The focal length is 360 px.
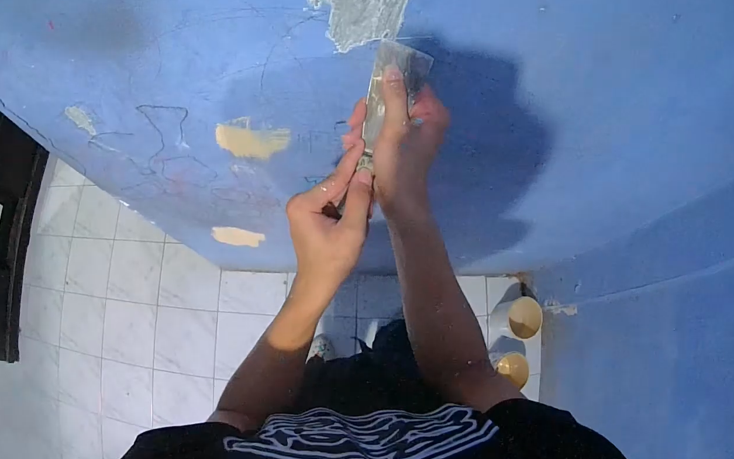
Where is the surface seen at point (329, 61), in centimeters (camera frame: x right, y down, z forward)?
(-3.4, -16.6, 32.8)

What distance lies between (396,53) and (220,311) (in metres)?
1.468

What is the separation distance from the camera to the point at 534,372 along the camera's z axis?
1613mm

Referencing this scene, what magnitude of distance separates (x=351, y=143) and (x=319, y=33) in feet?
0.353

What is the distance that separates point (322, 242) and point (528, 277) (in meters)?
1.589

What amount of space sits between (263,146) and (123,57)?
244mm

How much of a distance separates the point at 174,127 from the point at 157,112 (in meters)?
0.042

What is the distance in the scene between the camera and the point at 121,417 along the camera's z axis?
48.06 inches

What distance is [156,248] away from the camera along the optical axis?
1.566 m

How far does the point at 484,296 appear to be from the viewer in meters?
1.662

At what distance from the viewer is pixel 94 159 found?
470 mm

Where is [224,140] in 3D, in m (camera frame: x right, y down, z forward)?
(-0.193, -0.124, 0.457)

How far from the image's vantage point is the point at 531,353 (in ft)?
5.360

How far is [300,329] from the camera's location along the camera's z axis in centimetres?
34.9

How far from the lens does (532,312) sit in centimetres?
144.7

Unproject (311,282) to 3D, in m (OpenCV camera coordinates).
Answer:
(-0.051, 0.049, 0.329)

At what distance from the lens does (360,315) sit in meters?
1.556

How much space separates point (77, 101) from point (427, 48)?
0.419 meters
